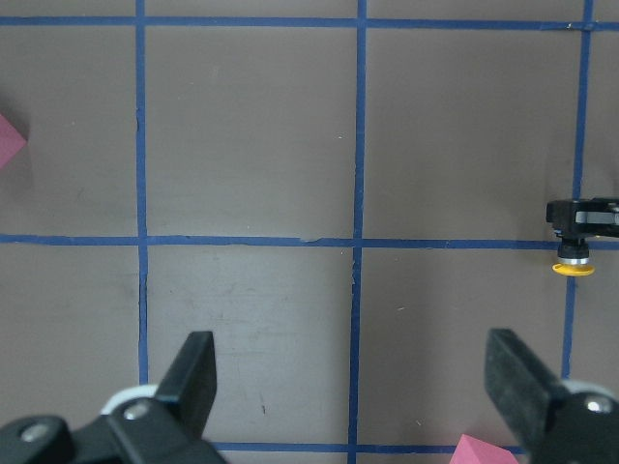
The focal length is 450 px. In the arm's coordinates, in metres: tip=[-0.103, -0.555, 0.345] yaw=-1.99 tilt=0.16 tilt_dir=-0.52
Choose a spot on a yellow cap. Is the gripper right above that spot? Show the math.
Yellow cap: at (566, 270)
Going straight down, the gripper lands at: (330, 249)
Error right in the picture ≈ 0.244 m
Error up in the picture ≈ -0.020 m
Picture right, in the arm's axes = (cos(yaw), sin(yaw)) = (cos(-1.99), sin(-1.99)) = (-0.407, -0.913)
Picture up, in the arm's axes = (-sin(yaw), cos(yaw)) = (0.913, -0.407)
Move = error right × picture right + error up × picture up = 0.244 × (-0.407, -0.913) + (-0.020) × (0.913, -0.407) = (-0.118, -0.215) m
New position = tip + move = (-0.103, -0.555) + (-0.118, -0.215) = (-0.221, -0.770) m
Length of the move = √((-0.118)² + (-0.215)²) = 0.245 m
Lined up (within 0.02 m)? 0.245 ≥ 0.02, so no
